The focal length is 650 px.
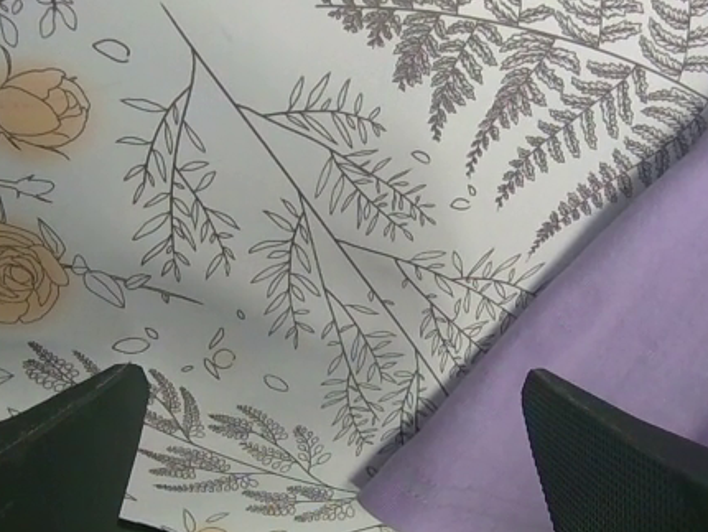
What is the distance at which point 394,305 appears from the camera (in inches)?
6.79

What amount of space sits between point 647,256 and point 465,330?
0.06 metres

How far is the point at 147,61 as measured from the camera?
0.13 metres

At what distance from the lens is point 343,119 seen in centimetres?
14.8

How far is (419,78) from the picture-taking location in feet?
0.48

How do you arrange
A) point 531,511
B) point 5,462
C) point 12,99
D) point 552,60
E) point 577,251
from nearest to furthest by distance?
point 5,462
point 12,99
point 552,60
point 577,251
point 531,511

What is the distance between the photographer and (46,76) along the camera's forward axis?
0.13 metres

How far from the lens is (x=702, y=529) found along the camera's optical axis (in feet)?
0.25

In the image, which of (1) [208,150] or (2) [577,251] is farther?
(2) [577,251]

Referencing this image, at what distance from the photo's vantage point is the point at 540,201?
0.17m

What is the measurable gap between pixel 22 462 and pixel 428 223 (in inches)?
4.21

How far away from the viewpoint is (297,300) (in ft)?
0.54

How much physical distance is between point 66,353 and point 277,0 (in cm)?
9.7

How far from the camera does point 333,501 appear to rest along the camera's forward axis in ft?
0.66

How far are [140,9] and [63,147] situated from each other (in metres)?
0.03

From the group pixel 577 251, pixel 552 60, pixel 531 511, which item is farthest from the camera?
pixel 531 511

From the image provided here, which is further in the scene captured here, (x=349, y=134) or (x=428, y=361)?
(x=428, y=361)

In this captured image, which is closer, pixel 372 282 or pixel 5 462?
pixel 5 462

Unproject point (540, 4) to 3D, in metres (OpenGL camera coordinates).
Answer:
(0.041, 0.058, -0.147)

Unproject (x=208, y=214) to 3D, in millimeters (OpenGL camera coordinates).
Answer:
(-34, 12, -151)

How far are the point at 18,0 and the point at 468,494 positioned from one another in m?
0.17

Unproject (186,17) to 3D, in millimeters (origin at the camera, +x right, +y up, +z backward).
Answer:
(-34, 50, -132)

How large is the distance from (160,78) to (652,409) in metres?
0.18
